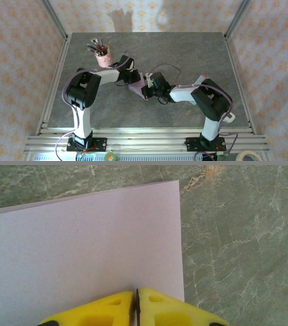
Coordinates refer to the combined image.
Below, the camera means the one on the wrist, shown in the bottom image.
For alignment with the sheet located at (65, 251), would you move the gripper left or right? left
